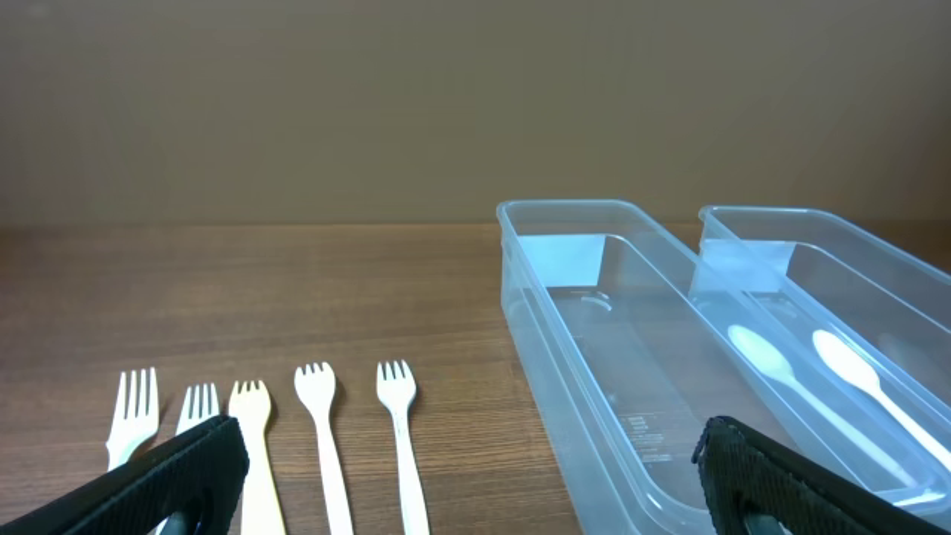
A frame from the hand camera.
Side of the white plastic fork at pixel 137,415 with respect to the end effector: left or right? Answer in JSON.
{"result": "left"}
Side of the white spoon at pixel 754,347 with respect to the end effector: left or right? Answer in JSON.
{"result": "right"}
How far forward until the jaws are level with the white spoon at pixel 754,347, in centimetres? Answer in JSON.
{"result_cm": 20.0}
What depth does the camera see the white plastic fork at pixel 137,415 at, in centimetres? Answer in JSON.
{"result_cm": 32.7}
